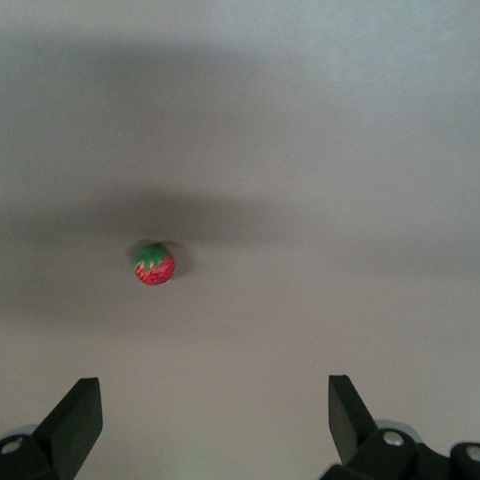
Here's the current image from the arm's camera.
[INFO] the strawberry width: 0.030 metres
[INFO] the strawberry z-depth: 0.299 metres
